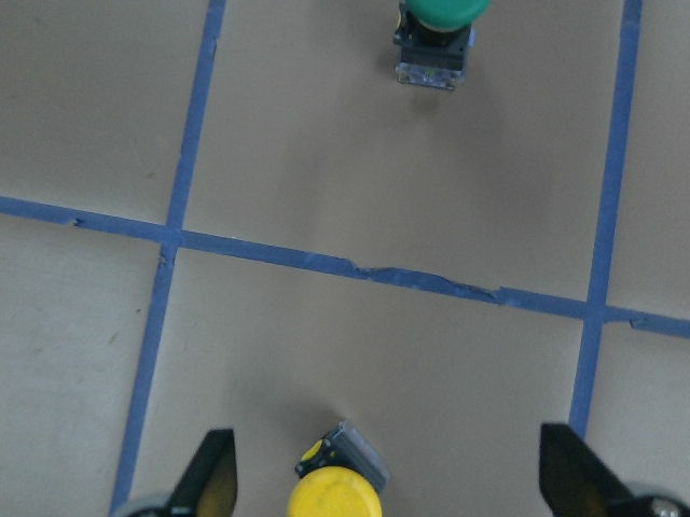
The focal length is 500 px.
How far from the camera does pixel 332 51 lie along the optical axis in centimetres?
28.5

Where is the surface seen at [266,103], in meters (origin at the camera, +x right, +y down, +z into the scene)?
(-0.045, -0.090, 0.286)

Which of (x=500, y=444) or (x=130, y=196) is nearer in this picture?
(x=500, y=444)

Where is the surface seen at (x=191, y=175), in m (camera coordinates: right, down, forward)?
(-0.089, -0.049, 0.287)

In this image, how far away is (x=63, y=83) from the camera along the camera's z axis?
29.5cm

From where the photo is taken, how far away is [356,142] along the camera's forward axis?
0.282 meters

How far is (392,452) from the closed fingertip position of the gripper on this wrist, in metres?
0.123

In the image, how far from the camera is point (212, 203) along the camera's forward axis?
0.938ft

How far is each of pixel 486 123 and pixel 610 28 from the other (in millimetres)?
84

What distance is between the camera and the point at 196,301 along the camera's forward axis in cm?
28.4

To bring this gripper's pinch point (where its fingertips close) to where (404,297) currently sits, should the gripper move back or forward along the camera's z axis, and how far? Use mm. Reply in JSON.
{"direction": "forward", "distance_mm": 115}

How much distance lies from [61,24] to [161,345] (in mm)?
200

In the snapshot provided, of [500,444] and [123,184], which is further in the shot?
[123,184]

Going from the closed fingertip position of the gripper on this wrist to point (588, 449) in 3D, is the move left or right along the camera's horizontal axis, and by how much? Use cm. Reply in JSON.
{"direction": "right", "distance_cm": 4.9}

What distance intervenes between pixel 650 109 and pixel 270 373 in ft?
0.830

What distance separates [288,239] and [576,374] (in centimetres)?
17.2

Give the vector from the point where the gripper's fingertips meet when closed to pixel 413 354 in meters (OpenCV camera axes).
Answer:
(0.025, -0.006, 0.114)

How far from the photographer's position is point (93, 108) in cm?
29.3

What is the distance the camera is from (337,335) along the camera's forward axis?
0.911 feet

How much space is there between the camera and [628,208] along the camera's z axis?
26.9cm

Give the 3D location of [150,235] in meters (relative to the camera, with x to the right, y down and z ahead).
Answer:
(-0.112, -0.014, 0.287)

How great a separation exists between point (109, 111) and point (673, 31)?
0.319m

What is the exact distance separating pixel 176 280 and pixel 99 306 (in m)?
0.048

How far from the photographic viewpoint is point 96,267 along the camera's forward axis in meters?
0.289
